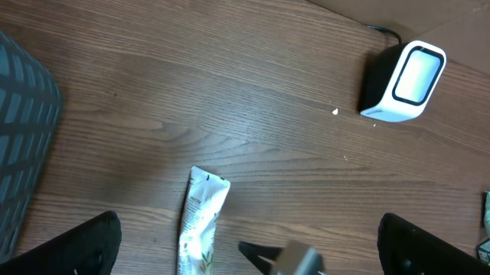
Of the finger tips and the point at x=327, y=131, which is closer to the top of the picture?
the point at x=327, y=131
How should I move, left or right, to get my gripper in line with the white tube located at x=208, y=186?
left
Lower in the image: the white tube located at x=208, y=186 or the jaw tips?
the jaw tips
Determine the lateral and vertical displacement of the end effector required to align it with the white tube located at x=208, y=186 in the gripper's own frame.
5.1 cm to the left, then 13.5 cm down
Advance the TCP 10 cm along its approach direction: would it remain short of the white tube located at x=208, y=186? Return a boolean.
true
